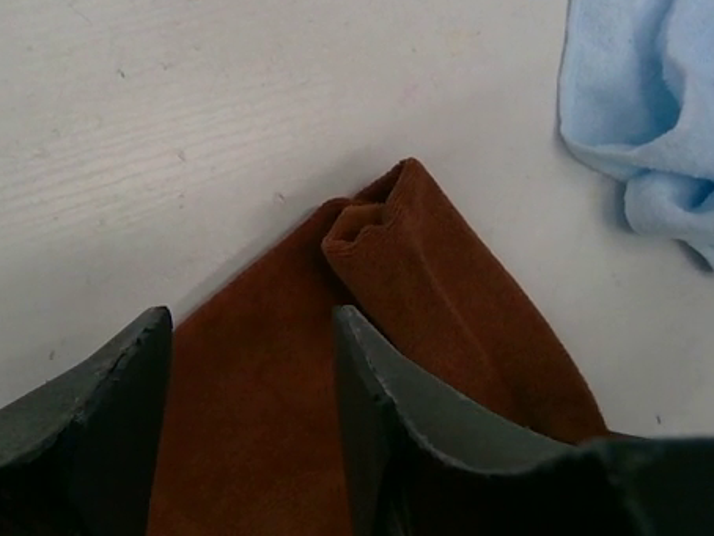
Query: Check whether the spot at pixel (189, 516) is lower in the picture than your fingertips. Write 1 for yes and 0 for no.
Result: 1.
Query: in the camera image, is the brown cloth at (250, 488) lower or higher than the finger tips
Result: Lower.
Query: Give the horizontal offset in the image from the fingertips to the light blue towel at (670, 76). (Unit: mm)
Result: 185 millimetres to the right.
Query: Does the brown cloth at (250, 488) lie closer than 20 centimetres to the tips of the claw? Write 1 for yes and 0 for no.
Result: 1
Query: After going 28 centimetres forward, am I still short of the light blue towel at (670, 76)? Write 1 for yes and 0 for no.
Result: 0
